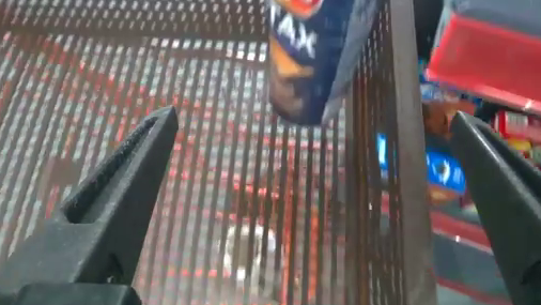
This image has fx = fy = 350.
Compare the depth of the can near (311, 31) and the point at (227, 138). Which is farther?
point at (227, 138)
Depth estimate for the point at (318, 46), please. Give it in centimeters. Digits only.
19.0
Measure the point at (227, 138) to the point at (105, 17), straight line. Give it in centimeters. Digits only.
17.0
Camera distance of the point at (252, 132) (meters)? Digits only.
0.301
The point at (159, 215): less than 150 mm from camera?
No.
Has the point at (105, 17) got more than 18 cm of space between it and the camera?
Yes.
